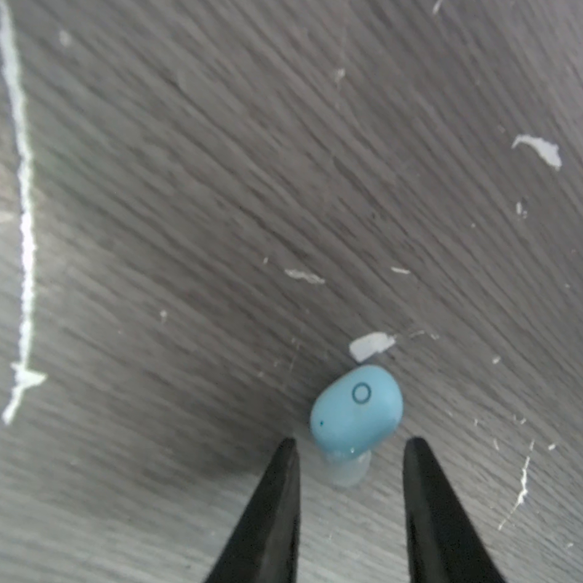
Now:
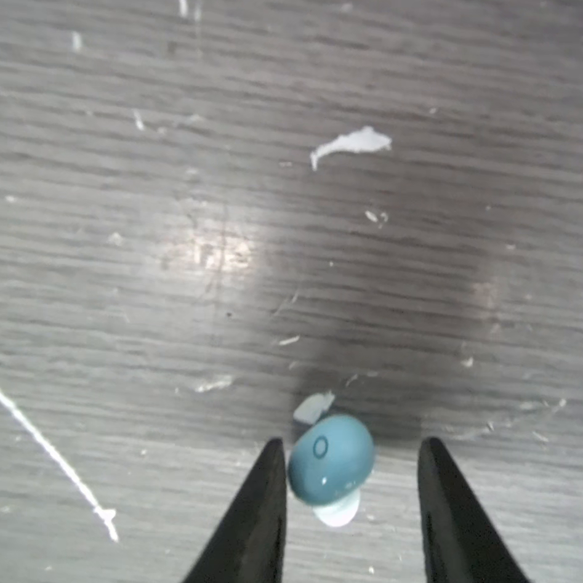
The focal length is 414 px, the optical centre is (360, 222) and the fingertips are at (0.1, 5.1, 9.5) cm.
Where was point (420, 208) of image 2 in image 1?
[544, 224]
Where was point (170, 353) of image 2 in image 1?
[291, 218]
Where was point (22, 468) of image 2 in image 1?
out of view
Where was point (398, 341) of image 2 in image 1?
[468, 317]
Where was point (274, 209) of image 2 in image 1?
[469, 154]
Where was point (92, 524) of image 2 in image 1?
out of view
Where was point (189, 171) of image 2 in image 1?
[440, 74]
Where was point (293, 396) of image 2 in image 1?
[364, 325]
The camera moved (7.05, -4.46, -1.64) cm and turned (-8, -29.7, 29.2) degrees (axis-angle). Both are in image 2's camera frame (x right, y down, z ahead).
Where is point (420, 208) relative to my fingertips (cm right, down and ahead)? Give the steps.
In image 1: (544, 224)
Lens distortion: small
Corrected for the turn = (544, 224) rotated by (8, 29.7, -29.2) degrees = (862, -64)
Shift in x = 862 - 420 = 442 px
Pixels from centre = 862 - 360 = 502 px
Depth = (focal length * move right - pixels from centre * move ahead) / shift = (414 * 7.05 - 502 * (-1.64)) / 442 = (2918.7 - (-823.28)) / 442 = 3741.98 / 442 = 8.5 cm
Right of the camera = (x - centre x) * depth / focal length = (420 - 360) * 8.5 / 414 = 1.2 cm
Down from the camera = (y - centre y) * depth / focal length = (208 - 222) * 8.5 / 414 = -0.3 cm
From the fingertips = (right, down, depth) - fingertips = (1.2, -0.3, 8.5) - (0.1, 5.1, 9.5) = (1.1, -5.4, -1.0) cm
Would closing now pinch that exact spot? no
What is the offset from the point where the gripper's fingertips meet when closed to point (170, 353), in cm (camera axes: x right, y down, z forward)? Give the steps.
In image 1: (291, 218)
Lens distortion: small
Corrected for the turn = (291, 218) rotated by (8, 29.7, -29.2) degrees = (495, 139)
Shift in x = 495 - 170 = 325 px
Pixels from centre = 495 - 360 = 135 px
Depth = (focal length * move right - pixels from centre * move ahead) / shift = (414 * 7.05 - 135 * (-1.64)) / 325 = (2918.7 - (-221.4)) / 325 = 3140.1 / 325 = 9.7 cm
Right of the camera: about -4.4 cm
Down from the camera: about 2.9 cm
From the fingertips = (right, down, depth) - fingertips = (-4.4, 2.9, 9.7) - (0.1, 5.1, 9.5) = (-4.5, -2.2, 0.2) cm
Would closing now pinch that exact spot? no
